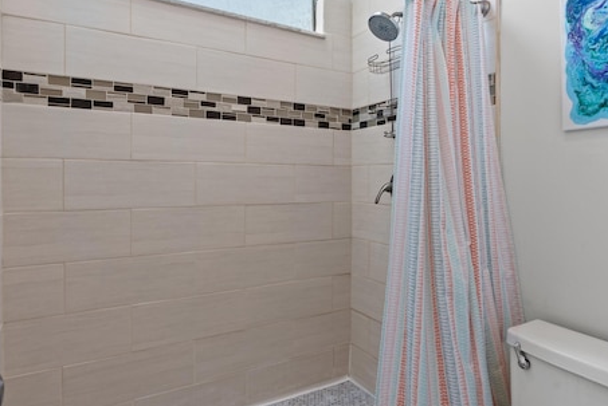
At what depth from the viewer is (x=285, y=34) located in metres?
1.94

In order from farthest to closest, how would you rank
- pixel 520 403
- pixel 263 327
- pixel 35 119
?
1. pixel 263 327
2. pixel 35 119
3. pixel 520 403

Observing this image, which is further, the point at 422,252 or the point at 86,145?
the point at 86,145

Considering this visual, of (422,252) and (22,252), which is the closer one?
(422,252)

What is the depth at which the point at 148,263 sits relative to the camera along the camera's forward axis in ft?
5.61

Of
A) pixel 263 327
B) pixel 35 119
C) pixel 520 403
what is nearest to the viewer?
pixel 520 403

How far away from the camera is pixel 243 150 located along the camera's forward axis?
73.6 inches

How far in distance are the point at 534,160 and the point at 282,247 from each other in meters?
1.19

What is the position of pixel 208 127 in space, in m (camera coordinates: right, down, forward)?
(-0.43, -0.34, 1.79)

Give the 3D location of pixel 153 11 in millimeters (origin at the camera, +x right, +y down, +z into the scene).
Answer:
(-636, -818, 1660)

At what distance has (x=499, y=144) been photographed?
1.41 m

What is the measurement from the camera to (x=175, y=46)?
1.71 meters

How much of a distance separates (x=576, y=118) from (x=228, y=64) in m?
1.42

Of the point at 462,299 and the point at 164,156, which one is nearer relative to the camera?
the point at 462,299

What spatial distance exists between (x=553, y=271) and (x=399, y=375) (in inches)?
24.5

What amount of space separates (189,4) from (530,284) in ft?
5.83

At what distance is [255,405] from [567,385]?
1.41m

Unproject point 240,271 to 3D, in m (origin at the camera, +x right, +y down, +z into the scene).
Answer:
(-0.30, 0.32, 1.90)

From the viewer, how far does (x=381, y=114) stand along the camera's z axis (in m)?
1.97

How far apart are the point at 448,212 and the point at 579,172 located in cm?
42

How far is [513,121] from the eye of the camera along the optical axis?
4.48ft

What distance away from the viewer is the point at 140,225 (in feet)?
5.53

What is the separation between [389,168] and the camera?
1919 mm
